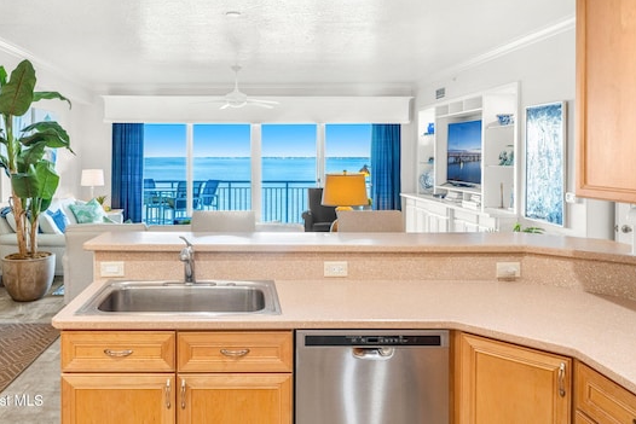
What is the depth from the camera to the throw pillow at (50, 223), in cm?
580.1
